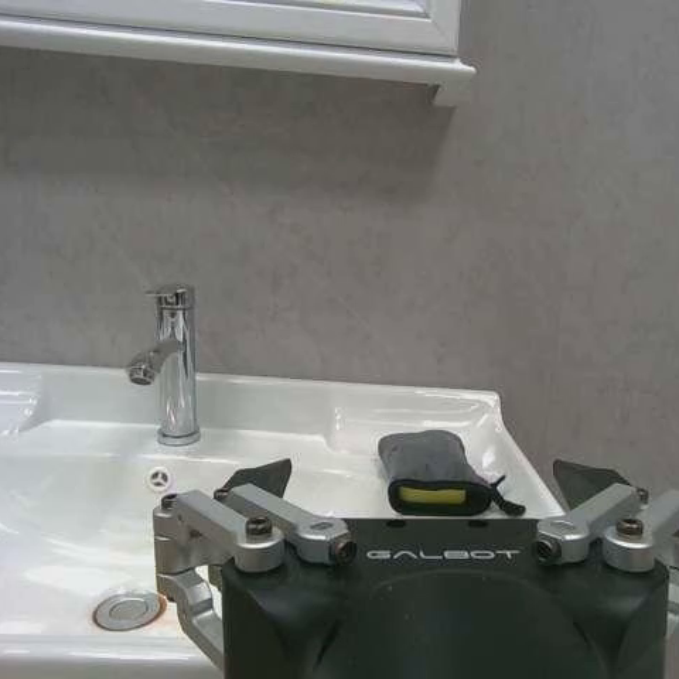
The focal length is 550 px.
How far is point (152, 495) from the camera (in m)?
0.620
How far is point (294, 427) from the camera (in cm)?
71.7
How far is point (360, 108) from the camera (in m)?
0.684
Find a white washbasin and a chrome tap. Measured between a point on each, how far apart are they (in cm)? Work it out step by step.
White washbasin: pixel (55, 451), depth ≈ 62.9 cm
Chrome tap: pixel (171, 314), depth ≈ 62.5 cm
Difference in the image plane ≈ 20.8 cm
Depth difference = 62.9 - 62.5 = 0.4 cm
Total distance = √(difference in the image plane² + depth difference²) = √(20.8² + 0.4²) = 20.8 cm
